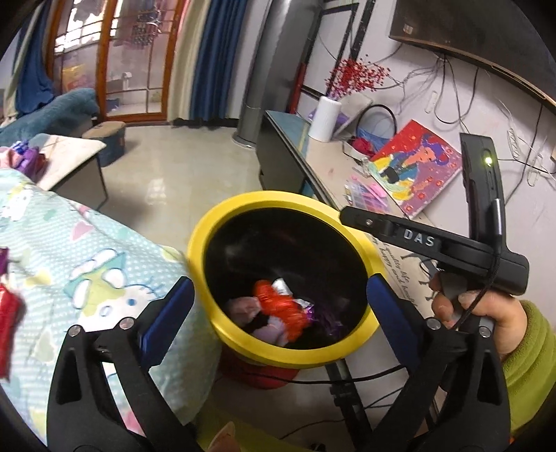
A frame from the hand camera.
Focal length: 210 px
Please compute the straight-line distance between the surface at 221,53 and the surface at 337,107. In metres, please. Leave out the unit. 1.264
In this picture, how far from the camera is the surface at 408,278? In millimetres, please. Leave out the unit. 400
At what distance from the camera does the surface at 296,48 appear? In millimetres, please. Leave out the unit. 1239
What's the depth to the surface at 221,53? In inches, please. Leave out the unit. 51.5
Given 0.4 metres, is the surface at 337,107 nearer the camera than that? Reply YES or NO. NO
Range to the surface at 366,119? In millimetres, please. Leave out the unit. 882
